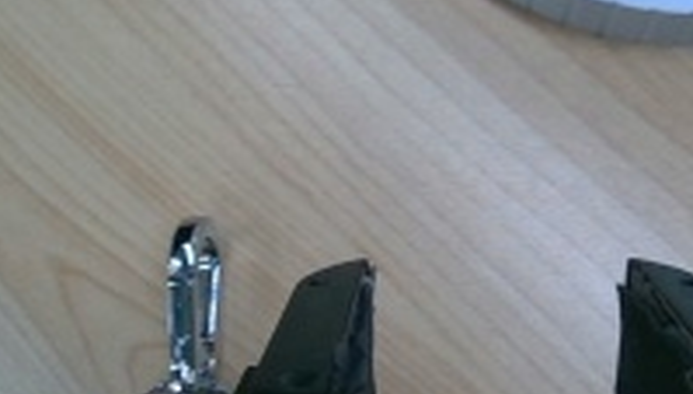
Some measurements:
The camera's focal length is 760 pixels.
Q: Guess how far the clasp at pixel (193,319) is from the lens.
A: 6.9in
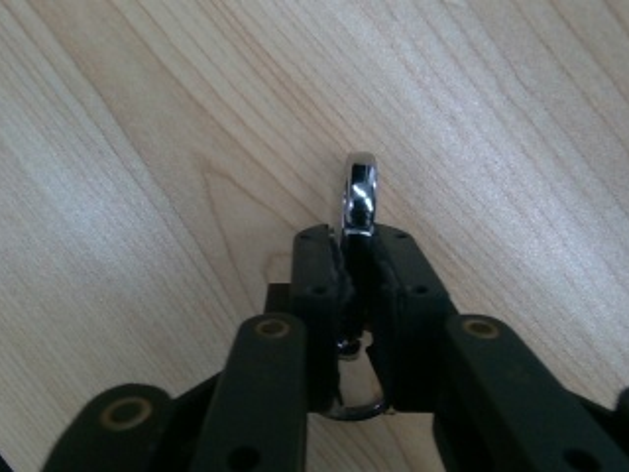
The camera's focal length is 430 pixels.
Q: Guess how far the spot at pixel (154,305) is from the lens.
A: 4.6in
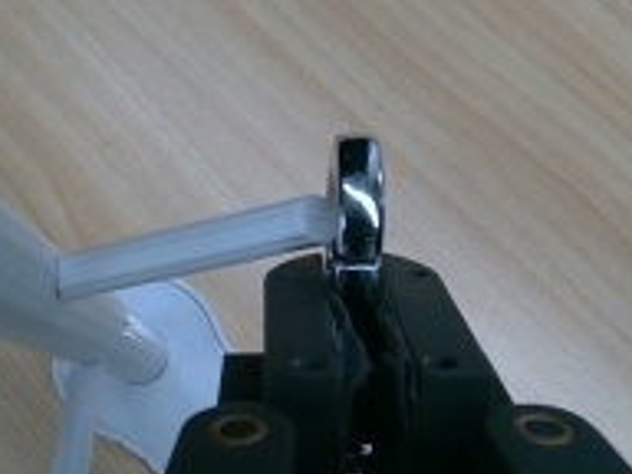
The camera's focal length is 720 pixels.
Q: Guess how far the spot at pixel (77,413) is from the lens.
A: 6.1in
